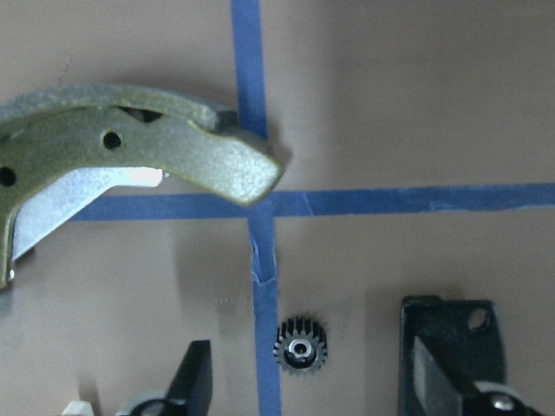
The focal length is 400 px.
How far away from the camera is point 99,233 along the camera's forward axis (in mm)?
163

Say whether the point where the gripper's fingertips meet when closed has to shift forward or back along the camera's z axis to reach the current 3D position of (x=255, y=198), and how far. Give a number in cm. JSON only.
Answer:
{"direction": "back", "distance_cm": 2.1}

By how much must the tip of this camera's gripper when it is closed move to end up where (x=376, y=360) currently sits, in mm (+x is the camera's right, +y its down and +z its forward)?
(29, 7, 10)

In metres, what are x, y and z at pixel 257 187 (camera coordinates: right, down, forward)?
(-0.008, -0.007, 0.136)

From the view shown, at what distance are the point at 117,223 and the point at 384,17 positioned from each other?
12.6cm

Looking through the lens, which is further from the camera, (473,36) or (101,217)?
(101,217)

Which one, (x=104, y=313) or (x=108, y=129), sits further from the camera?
(x=104, y=313)

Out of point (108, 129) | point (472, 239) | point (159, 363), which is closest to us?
point (108, 129)

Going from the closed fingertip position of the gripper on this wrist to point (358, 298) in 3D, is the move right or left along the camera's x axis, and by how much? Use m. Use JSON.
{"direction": "right", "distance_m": 0.020}

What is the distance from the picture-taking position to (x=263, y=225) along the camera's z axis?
0.520 ft

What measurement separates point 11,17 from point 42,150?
0.052m

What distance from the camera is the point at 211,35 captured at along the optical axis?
0.142m

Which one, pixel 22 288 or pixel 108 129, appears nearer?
pixel 108 129

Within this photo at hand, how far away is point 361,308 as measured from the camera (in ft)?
0.540

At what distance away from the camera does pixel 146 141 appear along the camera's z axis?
13.4 cm

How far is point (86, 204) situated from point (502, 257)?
0.159 meters

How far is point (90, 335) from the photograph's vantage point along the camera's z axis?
17.5 centimetres

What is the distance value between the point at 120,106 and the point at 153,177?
0.026m

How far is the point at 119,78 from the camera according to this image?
0.148 meters

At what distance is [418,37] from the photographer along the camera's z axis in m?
0.138

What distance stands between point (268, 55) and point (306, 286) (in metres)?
0.090

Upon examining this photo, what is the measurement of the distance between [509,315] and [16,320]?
0.208 metres

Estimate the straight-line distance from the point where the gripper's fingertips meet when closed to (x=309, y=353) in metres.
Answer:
0.002

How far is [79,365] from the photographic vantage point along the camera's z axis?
18.0cm

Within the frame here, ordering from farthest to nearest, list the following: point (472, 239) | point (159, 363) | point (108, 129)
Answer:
point (159, 363)
point (472, 239)
point (108, 129)

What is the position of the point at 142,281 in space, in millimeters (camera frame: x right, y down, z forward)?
(-57, 30, 167)

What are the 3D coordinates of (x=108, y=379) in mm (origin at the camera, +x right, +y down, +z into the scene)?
(-77, 76, 180)
